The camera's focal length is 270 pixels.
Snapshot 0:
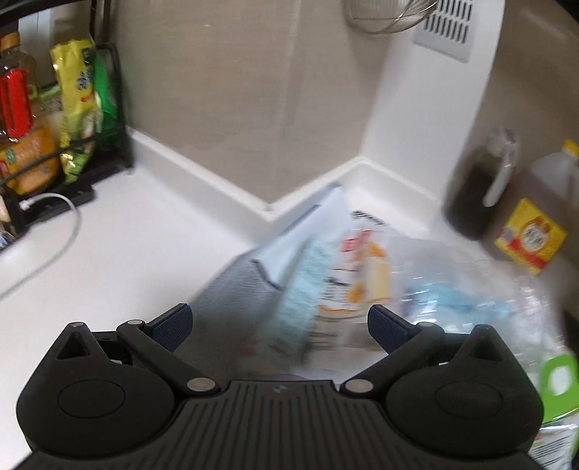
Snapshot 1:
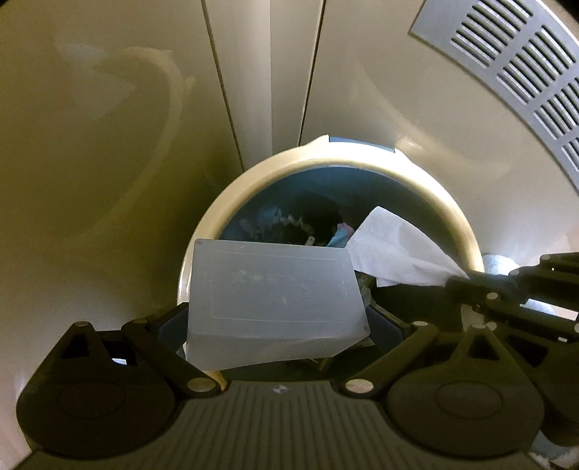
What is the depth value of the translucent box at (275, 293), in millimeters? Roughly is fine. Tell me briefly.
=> That's 133 millimetres.
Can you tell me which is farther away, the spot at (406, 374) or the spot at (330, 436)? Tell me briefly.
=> I think the spot at (406, 374).
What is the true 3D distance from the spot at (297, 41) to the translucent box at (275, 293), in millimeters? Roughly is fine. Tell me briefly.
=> It comes to 202 millimetres.
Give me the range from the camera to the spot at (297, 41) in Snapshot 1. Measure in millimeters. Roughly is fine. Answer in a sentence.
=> The camera is 182 millimetres from the spot at (297, 41) in Snapshot 1.
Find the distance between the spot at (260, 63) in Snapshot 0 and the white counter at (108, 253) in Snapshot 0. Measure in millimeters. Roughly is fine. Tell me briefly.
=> Looks like 259 millimetres.
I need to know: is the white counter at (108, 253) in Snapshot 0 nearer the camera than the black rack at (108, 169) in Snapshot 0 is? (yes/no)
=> Yes
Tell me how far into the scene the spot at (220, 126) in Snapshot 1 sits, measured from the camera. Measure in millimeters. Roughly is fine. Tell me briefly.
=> About 221 millimetres from the camera.
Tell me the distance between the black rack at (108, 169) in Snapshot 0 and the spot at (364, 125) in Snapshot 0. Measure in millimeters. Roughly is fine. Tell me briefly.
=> About 409 millimetres.
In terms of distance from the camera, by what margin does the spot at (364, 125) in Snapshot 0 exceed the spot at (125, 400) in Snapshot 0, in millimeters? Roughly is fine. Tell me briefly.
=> My estimate is 314 millimetres.
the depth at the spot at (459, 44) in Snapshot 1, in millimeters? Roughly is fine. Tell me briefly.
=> It's about 107 millimetres away.
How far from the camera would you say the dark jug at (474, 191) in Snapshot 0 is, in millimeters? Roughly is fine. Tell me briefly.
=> Its depth is about 353 millimetres.
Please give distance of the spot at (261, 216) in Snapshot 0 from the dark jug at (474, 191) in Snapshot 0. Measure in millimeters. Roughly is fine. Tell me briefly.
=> Around 345 millimetres.
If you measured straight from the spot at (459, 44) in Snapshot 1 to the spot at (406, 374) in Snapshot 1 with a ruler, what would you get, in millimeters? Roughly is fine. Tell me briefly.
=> 184 millimetres or so.
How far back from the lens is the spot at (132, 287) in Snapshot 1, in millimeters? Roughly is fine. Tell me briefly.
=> Roughly 224 millimetres.
